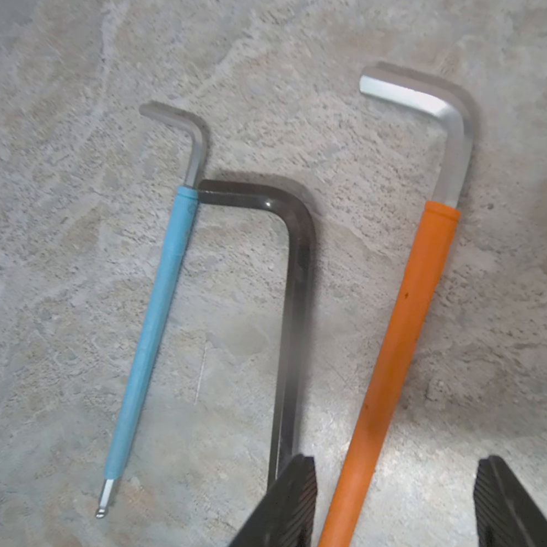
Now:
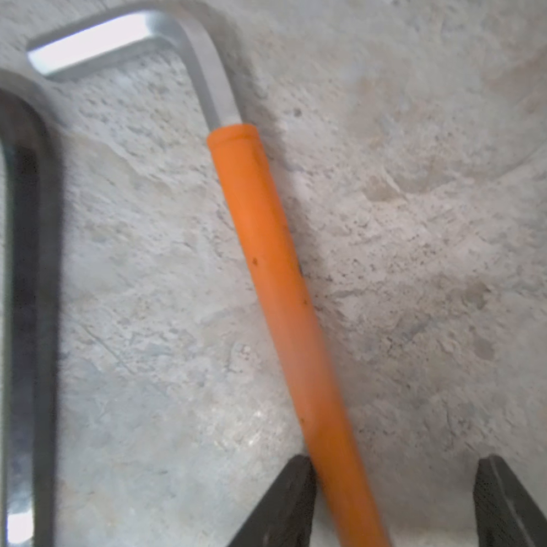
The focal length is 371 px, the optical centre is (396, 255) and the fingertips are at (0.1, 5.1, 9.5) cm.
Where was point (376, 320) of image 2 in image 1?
[546, 369]
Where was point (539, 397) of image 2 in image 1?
out of view
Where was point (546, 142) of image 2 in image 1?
out of view
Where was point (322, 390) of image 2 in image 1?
[498, 420]
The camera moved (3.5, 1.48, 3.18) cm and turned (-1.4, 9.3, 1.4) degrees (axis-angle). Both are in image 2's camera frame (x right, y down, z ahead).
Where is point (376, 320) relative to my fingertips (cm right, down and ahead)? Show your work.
Same point in image 1: (546, 369)
Lens distortion: small
Corrected for the turn = (546, 369) rotated by (1.4, -9.3, -1.4) degrees = (481, 351)
Shift in x = 481 − 376 = 105 px
Pixels from centre = 481 − 396 = 85 px
Depth = (focal length × move right − pixels from centre × move ahead) / shift = (371 × 3.5 − 85 × 3.18) / 105 = (1298.5 − 270.3) / 105 = 1028.2 / 105 = 9.8 cm
Right of the camera = (x − centre x) × depth / focal length = (376 − 396) × 9.8 / 371 = -0.5 cm
Down from the camera = (y − centre y) × depth / focal length = (320 − 255) × 9.8 / 371 = 1.7 cm
Offset = (right, down, depth) − fingertips = (-0.5, 1.7, 9.8) − (0.1, 5.1, 9.5) = (-0.6, -3.4, 0.3) cm
Between the fingers? no
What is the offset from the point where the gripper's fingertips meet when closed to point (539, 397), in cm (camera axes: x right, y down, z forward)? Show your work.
Same point in image 1: out of view, so can't triangulate
Depth ≈ 9.8 cm
Right of the camera ≈ 3.8 cm
Down from the camera ≈ 3.5 cm
Offset = (right, down, depth) − fingertips = (3.8, 3.5, 9.8) − (0.1, 5.1, 9.5) = (3.7, -1.6, 0.3) cm
Between the fingers? maybe
